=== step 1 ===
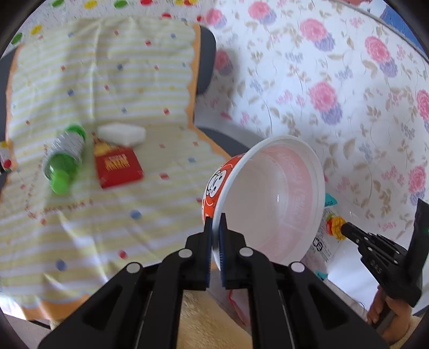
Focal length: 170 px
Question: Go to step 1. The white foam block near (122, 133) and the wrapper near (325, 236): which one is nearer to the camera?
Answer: the wrapper

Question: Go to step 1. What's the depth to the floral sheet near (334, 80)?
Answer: 37.1 cm

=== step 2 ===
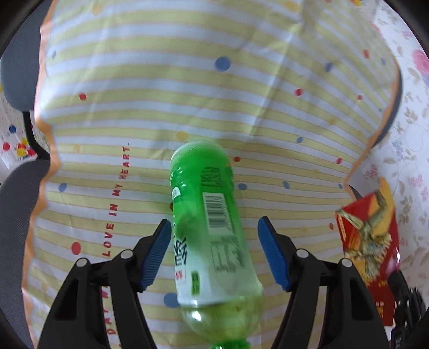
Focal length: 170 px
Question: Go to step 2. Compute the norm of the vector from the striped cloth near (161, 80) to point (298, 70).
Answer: 14.5 cm

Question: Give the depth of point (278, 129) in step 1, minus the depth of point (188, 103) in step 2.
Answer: 45.1 cm

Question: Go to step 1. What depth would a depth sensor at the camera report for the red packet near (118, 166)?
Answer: 24.6 cm

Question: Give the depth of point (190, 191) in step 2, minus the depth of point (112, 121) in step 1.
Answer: -21.9 cm

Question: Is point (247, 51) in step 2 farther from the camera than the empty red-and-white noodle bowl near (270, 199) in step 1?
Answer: no

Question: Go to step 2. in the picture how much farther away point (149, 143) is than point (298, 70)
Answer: 5.5 cm

